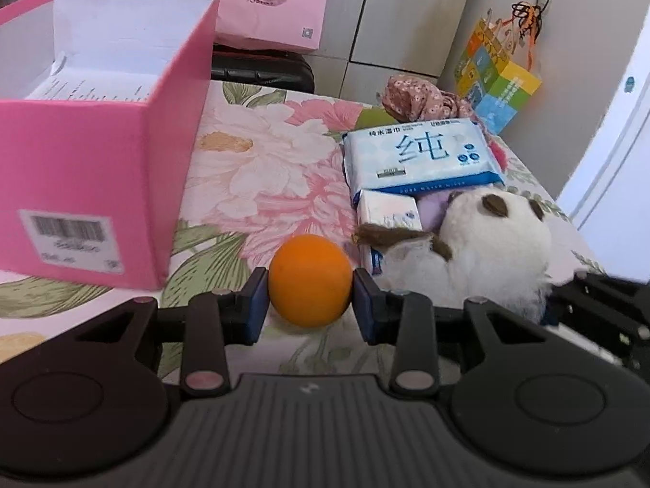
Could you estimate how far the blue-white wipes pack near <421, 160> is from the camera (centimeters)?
Looks like 26.4 centimeters.
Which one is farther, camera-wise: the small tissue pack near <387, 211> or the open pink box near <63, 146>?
Farther: the small tissue pack
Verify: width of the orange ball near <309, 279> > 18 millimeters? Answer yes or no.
Yes
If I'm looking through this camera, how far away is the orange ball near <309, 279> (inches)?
The orange ball near <309, 279> sits about 5.1 inches away.
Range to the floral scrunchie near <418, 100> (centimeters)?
Depth: 31.1 centimeters.
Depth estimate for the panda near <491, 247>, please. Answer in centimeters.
19.1 centimeters, roughly.
